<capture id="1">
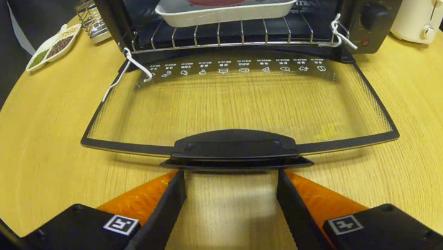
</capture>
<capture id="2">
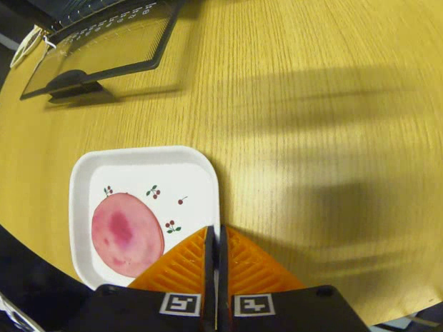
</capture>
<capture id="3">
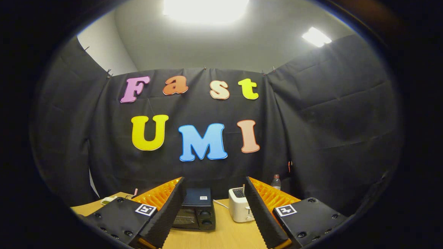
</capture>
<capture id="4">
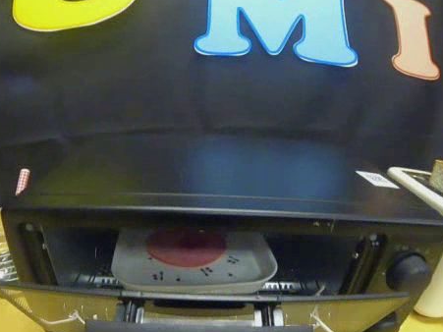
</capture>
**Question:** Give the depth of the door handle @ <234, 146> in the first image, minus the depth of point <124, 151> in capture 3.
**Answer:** -58.4 centimeters

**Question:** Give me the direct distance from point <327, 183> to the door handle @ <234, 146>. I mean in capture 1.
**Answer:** roughly 9.0 centimeters

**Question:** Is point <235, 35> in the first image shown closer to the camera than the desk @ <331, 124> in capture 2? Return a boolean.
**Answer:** false

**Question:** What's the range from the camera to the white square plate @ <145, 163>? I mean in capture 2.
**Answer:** roughly 18.3 centimeters

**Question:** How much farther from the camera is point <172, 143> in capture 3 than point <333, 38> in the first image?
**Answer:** 66.7 centimeters

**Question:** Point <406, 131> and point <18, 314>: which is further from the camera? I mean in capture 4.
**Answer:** point <406, 131>

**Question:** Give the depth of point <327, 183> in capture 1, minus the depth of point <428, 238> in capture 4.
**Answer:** -4.5 centimeters

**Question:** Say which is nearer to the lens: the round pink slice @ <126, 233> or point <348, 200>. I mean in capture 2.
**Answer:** point <348, 200>

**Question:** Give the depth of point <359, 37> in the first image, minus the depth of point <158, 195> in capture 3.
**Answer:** 8.5 centimeters

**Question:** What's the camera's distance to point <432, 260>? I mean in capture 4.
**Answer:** roughly 19.7 centimeters

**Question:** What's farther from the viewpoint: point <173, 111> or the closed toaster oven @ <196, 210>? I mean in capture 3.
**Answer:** point <173, 111>

